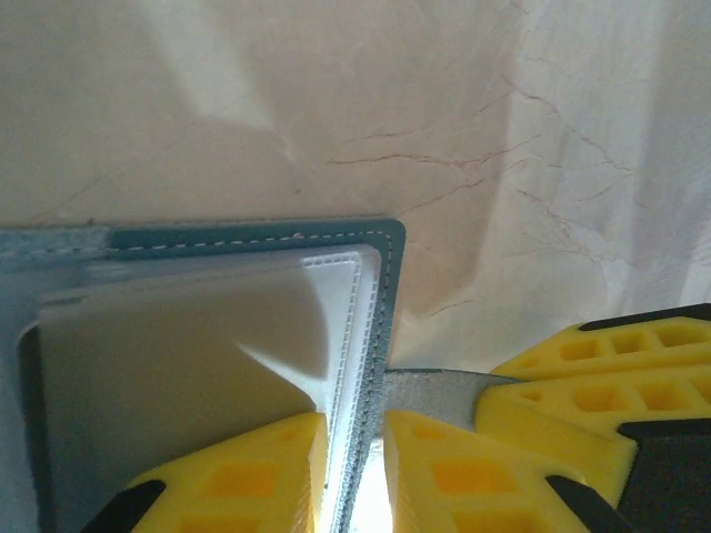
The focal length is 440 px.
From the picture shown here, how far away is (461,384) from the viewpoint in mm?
118

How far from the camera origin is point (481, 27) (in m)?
0.09

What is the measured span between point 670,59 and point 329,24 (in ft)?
0.49

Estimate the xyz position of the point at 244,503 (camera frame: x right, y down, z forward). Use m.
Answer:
(-0.014, 0.031, 0.058)

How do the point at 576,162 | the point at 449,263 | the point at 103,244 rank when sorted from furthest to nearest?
the point at 576,162 > the point at 449,263 > the point at 103,244

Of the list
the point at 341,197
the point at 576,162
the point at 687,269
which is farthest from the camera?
the point at 687,269

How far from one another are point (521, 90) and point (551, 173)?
33 millimetres

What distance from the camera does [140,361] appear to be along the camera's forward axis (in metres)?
0.07

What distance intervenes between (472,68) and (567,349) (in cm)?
8.1

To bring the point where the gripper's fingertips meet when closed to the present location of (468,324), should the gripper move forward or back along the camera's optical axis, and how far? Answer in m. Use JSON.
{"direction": "forward", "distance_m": 0.040}

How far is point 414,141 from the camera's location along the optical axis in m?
0.09

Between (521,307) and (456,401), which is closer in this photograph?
(456,401)

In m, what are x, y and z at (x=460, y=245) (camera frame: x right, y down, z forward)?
(0.029, -0.006, 0.115)

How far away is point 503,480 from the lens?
6.5 cm

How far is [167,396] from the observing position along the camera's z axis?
0.241ft

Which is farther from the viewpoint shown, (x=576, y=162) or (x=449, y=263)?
(x=576, y=162)

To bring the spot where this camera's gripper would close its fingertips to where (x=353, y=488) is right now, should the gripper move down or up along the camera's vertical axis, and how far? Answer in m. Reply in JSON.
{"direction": "down", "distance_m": 0.026}

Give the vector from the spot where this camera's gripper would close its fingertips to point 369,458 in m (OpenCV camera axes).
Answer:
(0.005, 0.017, 0.027)

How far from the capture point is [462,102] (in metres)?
0.10

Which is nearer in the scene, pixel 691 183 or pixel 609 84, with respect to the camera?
pixel 609 84

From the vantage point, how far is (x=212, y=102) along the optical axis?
0.06 m

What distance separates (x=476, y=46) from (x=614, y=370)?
85 millimetres

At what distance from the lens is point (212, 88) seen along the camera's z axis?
0.06m

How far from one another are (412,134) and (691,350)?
8.4 cm

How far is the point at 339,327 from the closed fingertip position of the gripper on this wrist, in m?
0.02

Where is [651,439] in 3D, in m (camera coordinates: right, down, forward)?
(0.058, 0.033, 0.083)

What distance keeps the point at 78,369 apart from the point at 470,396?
95 mm
